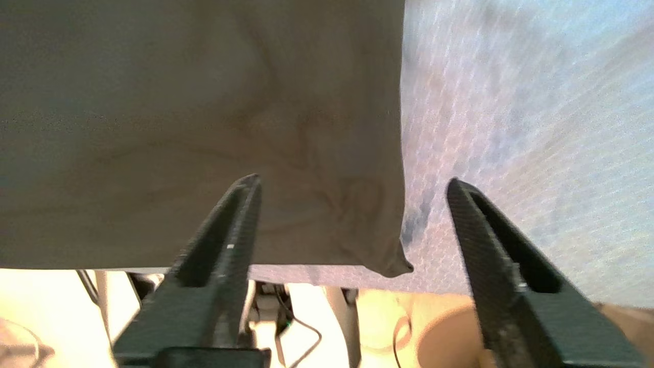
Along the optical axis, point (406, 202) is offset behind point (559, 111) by 35 millimetres.
